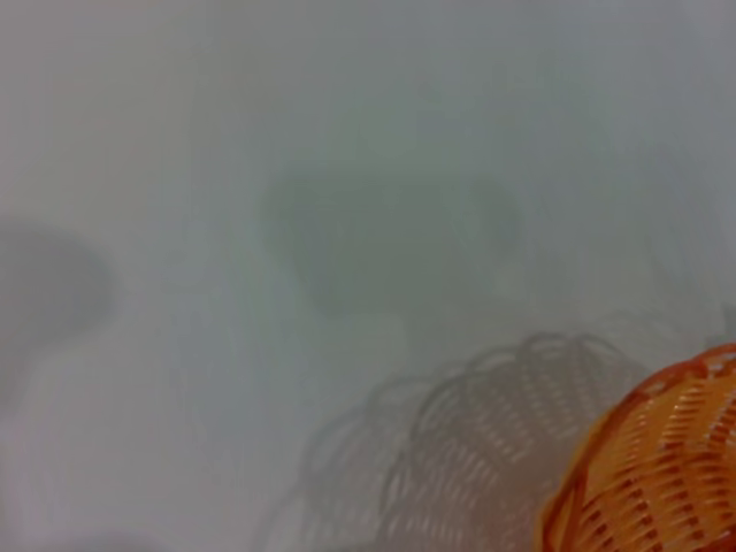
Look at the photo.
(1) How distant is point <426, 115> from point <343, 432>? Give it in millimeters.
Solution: 137 mm.
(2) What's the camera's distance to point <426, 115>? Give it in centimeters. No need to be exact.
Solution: 29 cm.
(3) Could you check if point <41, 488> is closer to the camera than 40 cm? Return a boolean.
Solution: True
